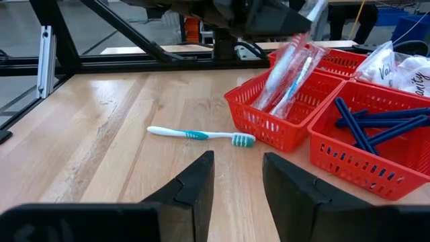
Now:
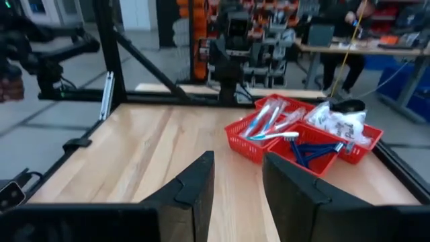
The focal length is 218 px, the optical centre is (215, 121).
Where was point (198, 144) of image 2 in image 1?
[184, 123]
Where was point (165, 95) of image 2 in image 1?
[138, 58]
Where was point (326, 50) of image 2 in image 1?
[338, 1]
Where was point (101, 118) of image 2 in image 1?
[40, 96]
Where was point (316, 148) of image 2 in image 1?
[387, 119]
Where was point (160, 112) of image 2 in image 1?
[130, 82]
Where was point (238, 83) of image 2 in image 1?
[239, 34]
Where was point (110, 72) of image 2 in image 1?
[46, 28]
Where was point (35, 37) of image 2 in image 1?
out of view
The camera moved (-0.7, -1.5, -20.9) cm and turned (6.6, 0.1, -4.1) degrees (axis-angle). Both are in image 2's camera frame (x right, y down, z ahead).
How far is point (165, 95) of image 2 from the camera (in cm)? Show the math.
Match in image 1: (138, 58)
Lens distortion: small
With the camera's turn undone = (138, 58) rotated by (-6.6, -0.1, 4.1) degrees = (143, 79)
Disparity in x = 143 − 165 = -22 px
Pixels from centre = 143 − 215 = -72 px
Depth = (focal length × move right − pixels from centre × move ahead) ÷ disparity = (218 × (-0.7) − (-72) × (-20.9)) ÷ (-22) = (-152.6 − 1504.8) ÷ (-22) = -1657.4 ÷ (-22) = 75.3 cm
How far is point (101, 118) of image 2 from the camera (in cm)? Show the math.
Match in image 1: (40, 96)
Lens distortion: small
With the camera's turn undone = (40, 96) rotated by (-6.6, -0.1, 4.1) degrees = (42, 109)
Disparity in x = 42 − 101 = -59 px
Pixels from centre = 42 − 215 = -173 px
Depth = (focal length × move right − pixels from centre × move ahead) ÷ disparity = (218 × (-0.7) − (-173) × (-20.9)) ÷ (-59) = (-152.6 − 3615.7) ÷ (-59) = -3768.3 ÷ (-59) = 63.9 cm
